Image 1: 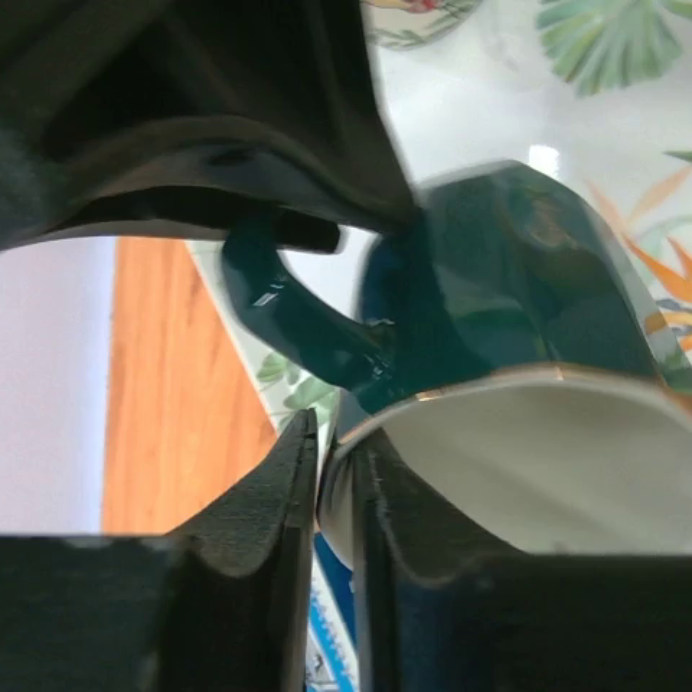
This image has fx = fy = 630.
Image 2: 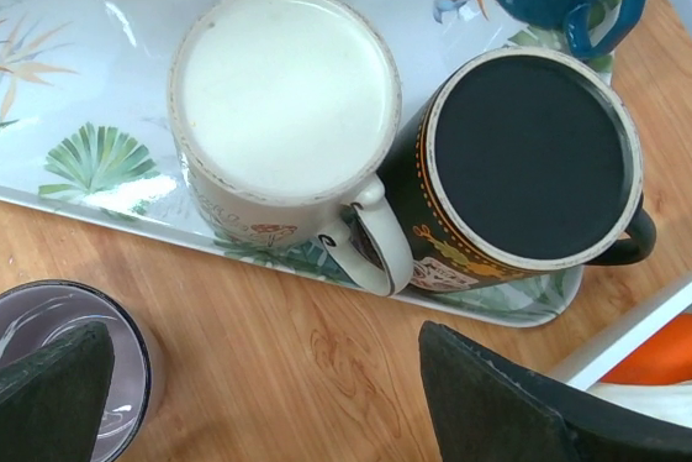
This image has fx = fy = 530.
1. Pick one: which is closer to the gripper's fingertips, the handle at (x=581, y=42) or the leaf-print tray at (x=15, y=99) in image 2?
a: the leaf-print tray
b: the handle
a
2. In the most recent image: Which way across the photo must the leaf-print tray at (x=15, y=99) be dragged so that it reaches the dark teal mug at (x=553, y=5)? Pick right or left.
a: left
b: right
b
